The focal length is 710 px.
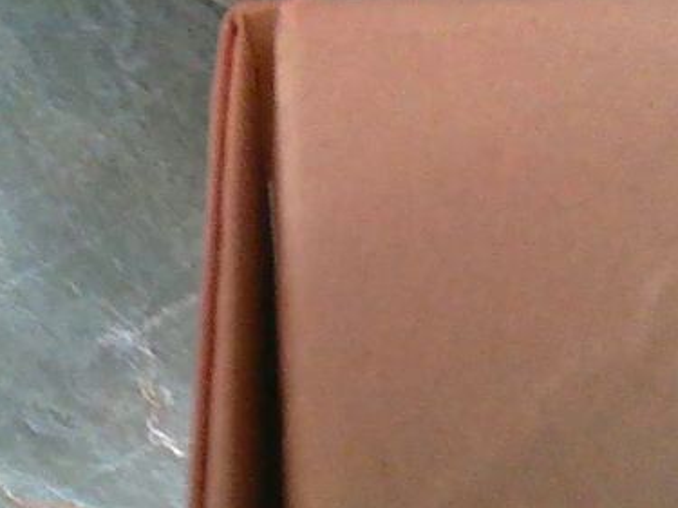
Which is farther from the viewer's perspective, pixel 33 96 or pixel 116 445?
pixel 116 445

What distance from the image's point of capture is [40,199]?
0.277ft

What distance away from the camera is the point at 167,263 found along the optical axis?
94 mm

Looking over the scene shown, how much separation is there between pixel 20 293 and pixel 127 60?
0.126ft

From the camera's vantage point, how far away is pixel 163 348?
10.5 centimetres

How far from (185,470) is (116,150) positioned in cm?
6.9

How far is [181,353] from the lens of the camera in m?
0.11

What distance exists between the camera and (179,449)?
0.12 meters

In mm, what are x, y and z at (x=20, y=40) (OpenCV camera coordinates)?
(-33, -22, 72)

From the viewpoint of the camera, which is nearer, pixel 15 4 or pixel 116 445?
pixel 15 4

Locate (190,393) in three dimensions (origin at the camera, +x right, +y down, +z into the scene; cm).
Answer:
(-2.4, 2.2, 11.3)

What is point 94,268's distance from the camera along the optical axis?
0.305 ft

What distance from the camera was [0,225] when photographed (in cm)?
8.6

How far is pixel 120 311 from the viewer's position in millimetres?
99

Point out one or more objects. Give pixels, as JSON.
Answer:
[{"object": "card", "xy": [557, 344]}]
